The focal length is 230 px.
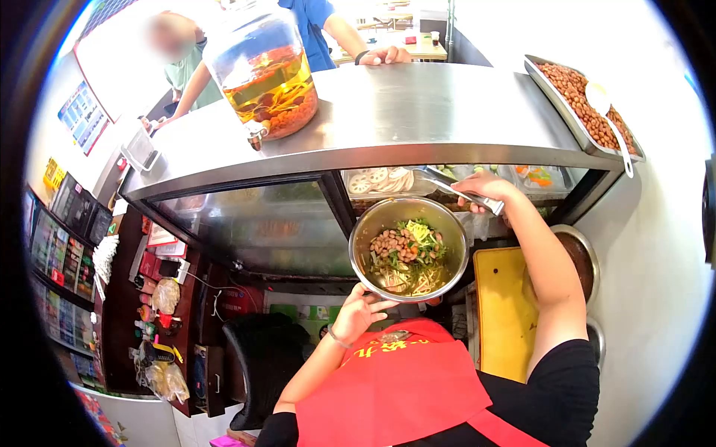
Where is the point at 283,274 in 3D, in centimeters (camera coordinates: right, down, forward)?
(-40.6, 28.0, 119.0)

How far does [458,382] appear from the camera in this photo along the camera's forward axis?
0.720 ft

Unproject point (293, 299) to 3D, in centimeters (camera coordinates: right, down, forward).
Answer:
(-43.4, 51.1, 143.2)

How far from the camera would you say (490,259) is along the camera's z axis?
2.091 ft

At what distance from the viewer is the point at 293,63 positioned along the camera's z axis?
0.252m

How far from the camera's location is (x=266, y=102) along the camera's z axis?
1.204 ft

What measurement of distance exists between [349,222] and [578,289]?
489 mm

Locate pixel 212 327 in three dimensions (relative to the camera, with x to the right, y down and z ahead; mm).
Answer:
(-683, 490, 833)

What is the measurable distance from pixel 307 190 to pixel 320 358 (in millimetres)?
424

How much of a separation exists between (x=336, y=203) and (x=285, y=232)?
46.9cm

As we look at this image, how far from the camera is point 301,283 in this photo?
4.032 ft

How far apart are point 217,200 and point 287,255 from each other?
47.9cm

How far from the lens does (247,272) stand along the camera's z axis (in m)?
1.148

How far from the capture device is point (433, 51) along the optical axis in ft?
4.638

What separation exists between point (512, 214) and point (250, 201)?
67.5cm

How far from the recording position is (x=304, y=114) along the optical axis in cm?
32.8

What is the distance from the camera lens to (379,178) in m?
0.572
